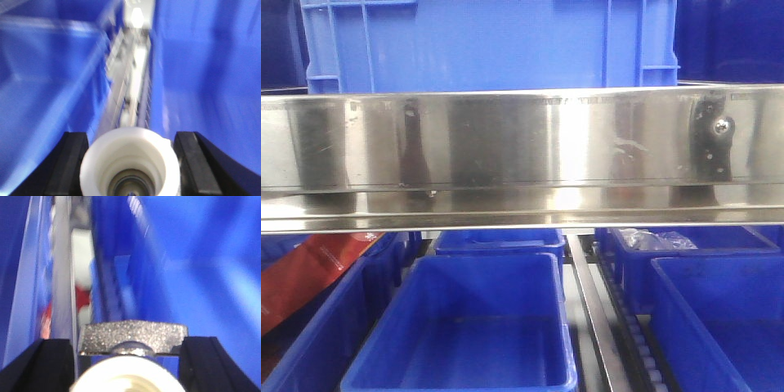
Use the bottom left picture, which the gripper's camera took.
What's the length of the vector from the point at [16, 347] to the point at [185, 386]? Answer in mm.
145 millimetres
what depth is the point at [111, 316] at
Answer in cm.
50.4 centimetres
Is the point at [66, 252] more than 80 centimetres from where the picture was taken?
No
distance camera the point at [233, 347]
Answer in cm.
47.6 centimetres
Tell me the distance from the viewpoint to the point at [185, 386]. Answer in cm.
10.8 centimetres
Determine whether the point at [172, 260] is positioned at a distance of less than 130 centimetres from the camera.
Yes
